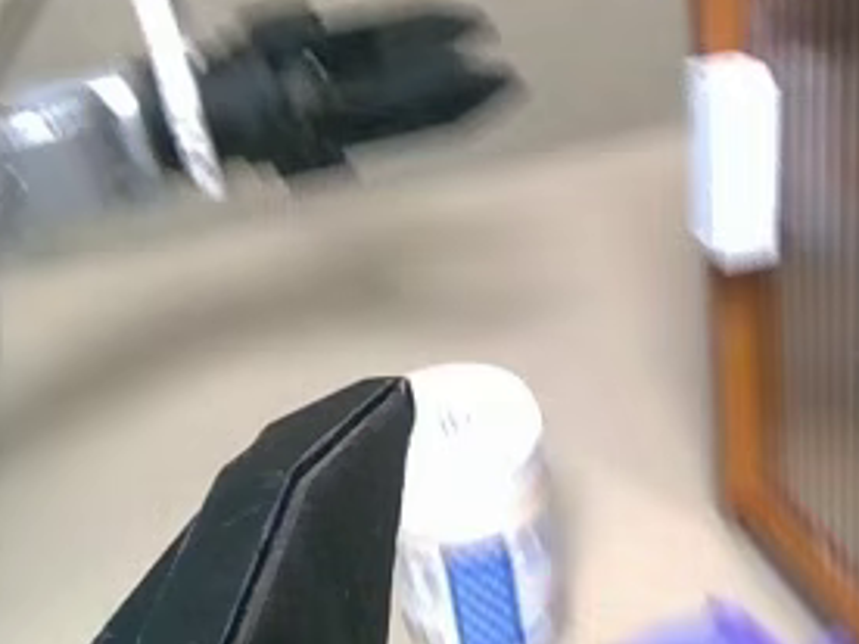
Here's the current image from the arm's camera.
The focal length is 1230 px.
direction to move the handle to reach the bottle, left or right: left
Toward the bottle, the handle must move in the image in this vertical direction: down.
